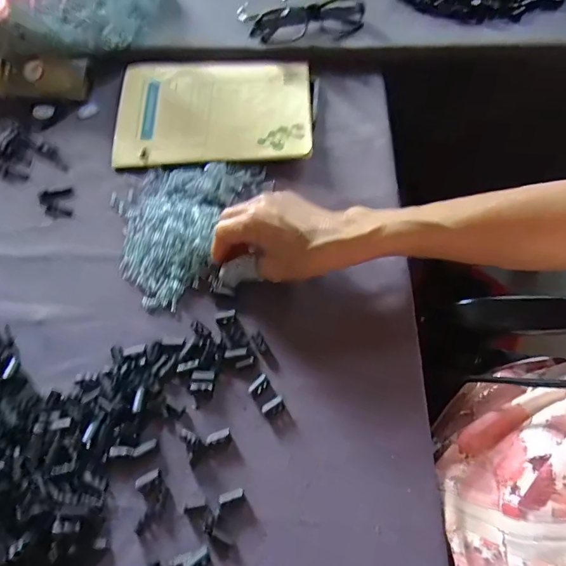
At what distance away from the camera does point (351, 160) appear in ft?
1.442

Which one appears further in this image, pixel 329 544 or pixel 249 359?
pixel 249 359

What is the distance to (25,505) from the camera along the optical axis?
297 mm

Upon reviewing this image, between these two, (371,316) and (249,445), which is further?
(371,316)

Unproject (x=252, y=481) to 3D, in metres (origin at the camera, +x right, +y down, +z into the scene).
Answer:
(-0.022, 0.145, 0.311)

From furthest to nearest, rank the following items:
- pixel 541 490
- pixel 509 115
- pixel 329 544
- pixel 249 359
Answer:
pixel 509 115 → pixel 249 359 → pixel 329 544 → pixel 541 490

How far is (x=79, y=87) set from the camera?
48.9 cm

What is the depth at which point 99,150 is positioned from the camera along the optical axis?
0.461 m

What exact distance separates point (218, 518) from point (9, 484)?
150 mm

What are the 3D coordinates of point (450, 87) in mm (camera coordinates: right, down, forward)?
(226, -263, 575)

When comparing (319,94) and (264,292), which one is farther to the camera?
(319,94)

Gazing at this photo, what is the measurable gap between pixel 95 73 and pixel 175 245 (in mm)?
263

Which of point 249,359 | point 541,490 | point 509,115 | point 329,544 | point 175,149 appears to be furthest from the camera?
point 509,115

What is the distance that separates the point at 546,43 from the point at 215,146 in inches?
15.69

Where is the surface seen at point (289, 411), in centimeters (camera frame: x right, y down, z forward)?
(0.5, 10.1, 33.6)

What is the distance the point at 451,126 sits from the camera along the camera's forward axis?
655 millimetres

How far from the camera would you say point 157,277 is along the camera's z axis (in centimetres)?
38.1

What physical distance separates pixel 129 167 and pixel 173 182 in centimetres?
5.7

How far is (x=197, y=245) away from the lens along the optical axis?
0.383m

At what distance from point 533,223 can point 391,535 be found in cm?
25.0

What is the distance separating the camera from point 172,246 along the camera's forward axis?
1.256 ft

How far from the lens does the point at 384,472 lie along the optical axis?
0.316 metres

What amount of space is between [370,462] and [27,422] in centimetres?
26.3
